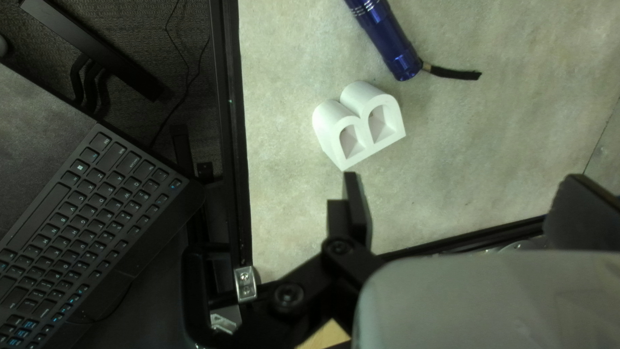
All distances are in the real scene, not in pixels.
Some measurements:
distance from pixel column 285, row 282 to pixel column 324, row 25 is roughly 8.7 in
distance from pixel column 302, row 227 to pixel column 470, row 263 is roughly 11.2 in
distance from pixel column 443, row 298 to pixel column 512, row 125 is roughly 15.3 in
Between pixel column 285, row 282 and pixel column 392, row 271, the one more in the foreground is pixel column 392, row 271.
